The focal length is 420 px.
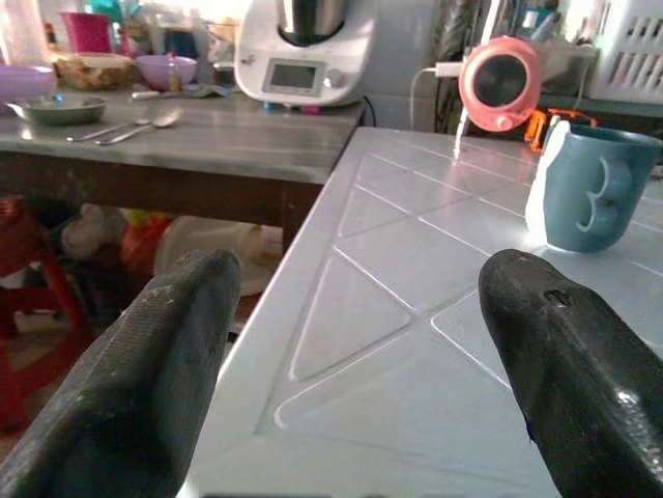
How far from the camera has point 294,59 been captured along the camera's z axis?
0.840 m

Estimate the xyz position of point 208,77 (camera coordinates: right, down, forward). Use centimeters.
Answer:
(-31.2, -42.4, 104.5)

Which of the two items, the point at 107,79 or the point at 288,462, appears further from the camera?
the point at 107,79

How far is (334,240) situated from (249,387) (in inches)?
6.45

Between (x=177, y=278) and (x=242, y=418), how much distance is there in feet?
0.368

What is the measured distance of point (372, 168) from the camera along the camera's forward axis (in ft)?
1.734

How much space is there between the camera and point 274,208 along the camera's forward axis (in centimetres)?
54.4

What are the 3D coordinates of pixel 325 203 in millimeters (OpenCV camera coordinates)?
(-7, -41, 400)

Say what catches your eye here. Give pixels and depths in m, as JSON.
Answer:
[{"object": "mug", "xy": [591, 187], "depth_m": 0.295}]

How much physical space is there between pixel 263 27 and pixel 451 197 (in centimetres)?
64.9

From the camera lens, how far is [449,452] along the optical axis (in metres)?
0.161

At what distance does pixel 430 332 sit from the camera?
22.9cm

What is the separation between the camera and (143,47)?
1068 millimetres

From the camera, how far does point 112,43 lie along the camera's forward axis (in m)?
1.041

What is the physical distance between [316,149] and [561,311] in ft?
1.758

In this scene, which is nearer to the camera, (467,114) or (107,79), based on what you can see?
(467,114)

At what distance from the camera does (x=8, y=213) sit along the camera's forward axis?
0.883 m

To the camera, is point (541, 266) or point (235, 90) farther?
point (235, 90)
